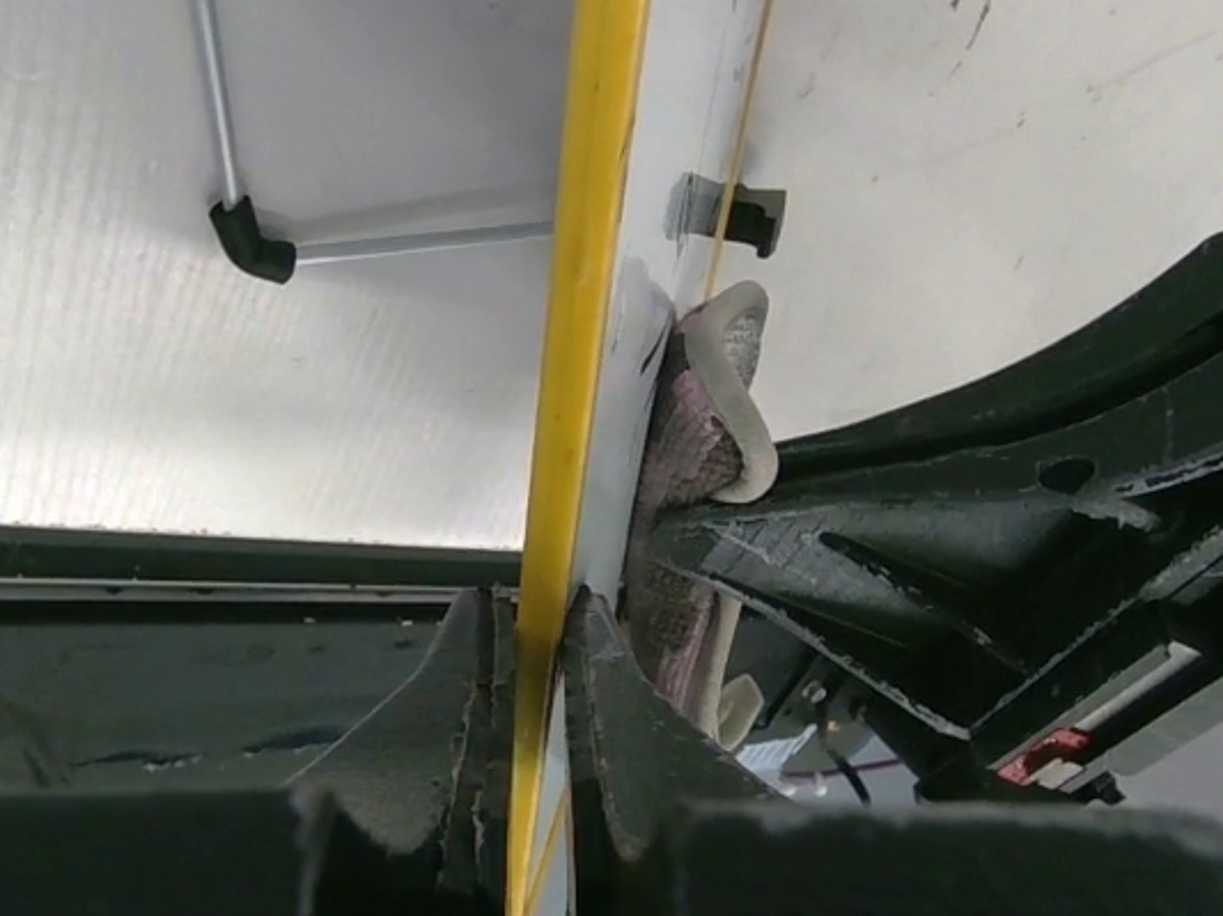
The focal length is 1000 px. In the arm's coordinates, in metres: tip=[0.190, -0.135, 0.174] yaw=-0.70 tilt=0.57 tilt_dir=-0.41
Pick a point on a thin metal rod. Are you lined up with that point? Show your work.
Thin metal rod: at (235, 191)
Spot straight below the gripper: (233, 222)
Error right in the picture: about 0.003 m
Error up in the picture: about 0.008 m
Picture right, in the arm's axes = (cos(yaw), sin(yaw)) = (cos(-0.70), sin(-0.70)) = (0.765, -0.644)
Picture up, in the arm's axes = (-sin(yaw), cos(yaw)) = (0.644, 0.765)
Move = error right * picture right + error up * picture up = 0.003 * (0.765, -0.644) + 0.008 * (0.644, 0.765) = (0.007, 0.004) m
Goal = tip + move = (0.190, -0.135) + (0.007, 0.004) = (0.197, -0.131) m
Distance to move = sqrt(0.007^2 + 0.004^2) = 0.008 m
Lined up (within 0.02 m)? 0.008 < 0.02, so yes
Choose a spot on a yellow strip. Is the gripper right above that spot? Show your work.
Yellow strip: at (579, 251)
Spot straight below the gripper: (233, 222)
Error right in the picture: about -0.003 m
Error up in the picture: about 0.066 m (measured in the arm's xy plane; from this camera angle, the point appears below the landing spot)
Picture right, in the arm's axes = (cos(yaw), sin(yaw)) = (cos(-0.70), sin(-0.70)) = (0.765, -0.644)
Picture up, in the arm's axes = (-sin(yaw), cos(yaw)) = (0.644, 0.765)
Move = error right * picture right + error up * picture up = -0.003 * (0.765, -0.644) + 0.066 * (0.644, 0.765) = (0.040, 0.052) m
Goal = tip + move = (0.190, -0.135) + (0.040, 0.052) = (0.230, -0.083) m
Distance to move = sqrt(0.040^2 + 0.052^2) = 0.066 m
Lined up (within 0.02 m)? 0.066 >= 0.02, so no
